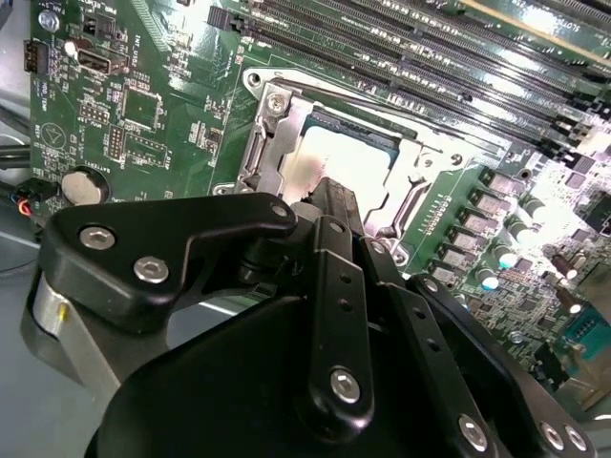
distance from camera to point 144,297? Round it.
About 7cm from the camera.
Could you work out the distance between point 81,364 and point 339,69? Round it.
Approximately 13cm.
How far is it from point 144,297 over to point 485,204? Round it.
Best guess: 15cm.
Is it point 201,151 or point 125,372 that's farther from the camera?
I think point 201,151.
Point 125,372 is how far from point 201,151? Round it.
My estimate is 13cm.
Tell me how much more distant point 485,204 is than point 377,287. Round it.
About 6cm further away.
